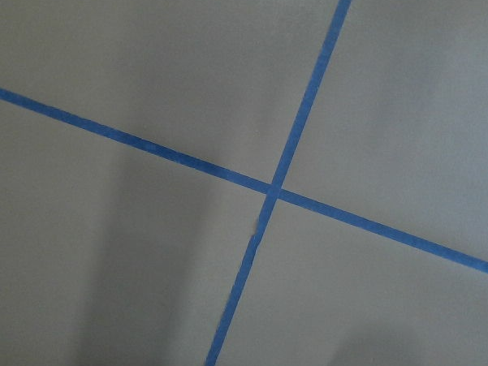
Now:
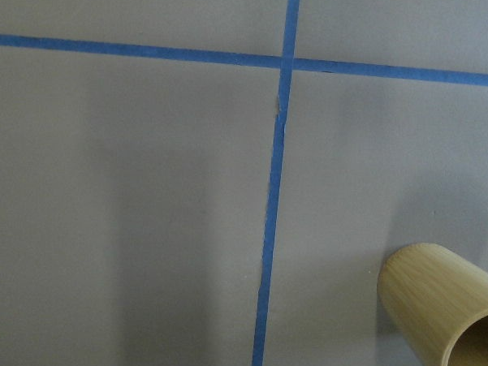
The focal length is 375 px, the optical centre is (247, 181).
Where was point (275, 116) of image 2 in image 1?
[251, 236]
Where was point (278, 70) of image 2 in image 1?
[264, 195]
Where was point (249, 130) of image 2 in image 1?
[224, 242]
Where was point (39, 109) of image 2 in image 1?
[31, 170]
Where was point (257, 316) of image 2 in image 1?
out of view
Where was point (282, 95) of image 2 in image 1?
[262, 218]
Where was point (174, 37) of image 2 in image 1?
[175, 140]
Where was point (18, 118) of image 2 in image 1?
[8, 173]
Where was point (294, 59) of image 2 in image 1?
[281, 190]
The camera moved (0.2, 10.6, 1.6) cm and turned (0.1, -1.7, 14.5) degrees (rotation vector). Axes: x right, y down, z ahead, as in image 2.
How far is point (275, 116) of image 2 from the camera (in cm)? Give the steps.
Match in image 1: (251, 236)
Lens distortion: small
Corrected for the turn = (251, 236) rotated by (-0.1, 1.7, -14.5) degrees = (276, 233)
Parallax in y = 233 - 116 = 117 px
Pixels from centre = 233 - 181 = 52 px
Depth = (focal length × move down - pixels from centre × move ahead) / parallax = (375 × 10.6 - 52 × 1.6) / 117 = (3975 - 83.2) / 117 = 3891.8 / 117 = 33.3 cm
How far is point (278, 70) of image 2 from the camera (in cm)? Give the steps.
Match in image 1: (264, 195)
Lens distortion: small
Corrected for the turn = (264, 195) rotated by (-0.1, 1.7, -14.5) degrees = (278, 190)
Parallax in y = 190 - 70 = 120 px
Pixels from centre = 190 - 181 = 9 px
Depth = (focal length × move down - pixels from centre × move ahead) / parallax = (375 × 10.6 - 9 × 1.6) / 120 = (3975 - 14.4) / 120 = 3960.6 / 120 = 33.0 cm
